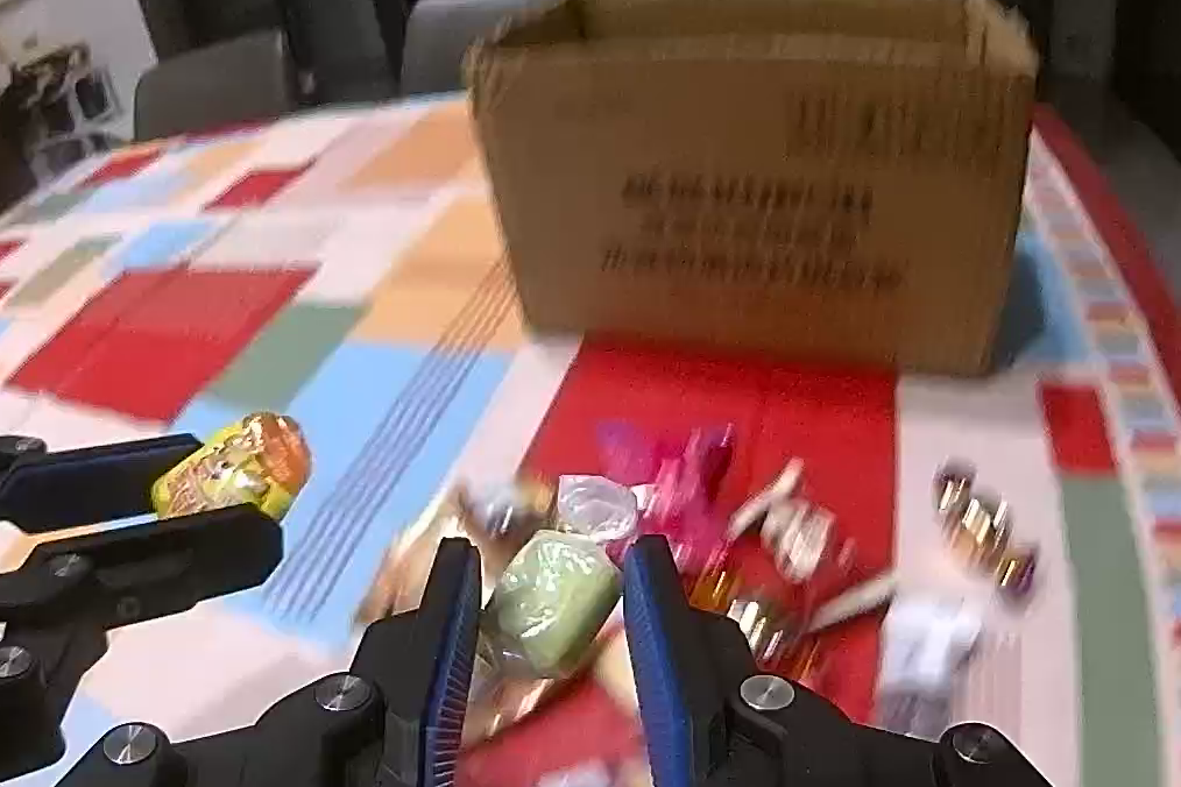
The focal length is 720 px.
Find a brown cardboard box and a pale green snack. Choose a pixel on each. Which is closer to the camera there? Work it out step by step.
Brown cardboard box: at (770, 168), depth ≈ 26.0 cm
Pale green snack: at (556, 593), depth ≈ 11.8 cm
Comparison: 11.8 < 26.0
Answer: pale green snack
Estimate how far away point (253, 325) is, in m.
0.442
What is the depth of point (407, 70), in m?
0.834
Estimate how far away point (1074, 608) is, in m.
0.193
